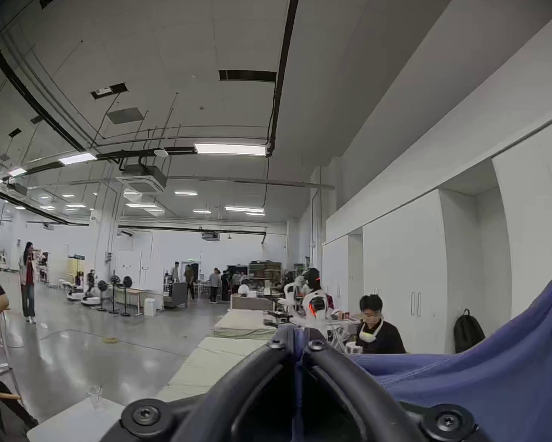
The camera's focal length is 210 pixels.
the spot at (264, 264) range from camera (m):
7.30
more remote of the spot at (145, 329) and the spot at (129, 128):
spot at (129, 128)
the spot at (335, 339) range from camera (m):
2.27
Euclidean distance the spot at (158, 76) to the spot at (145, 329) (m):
5.57
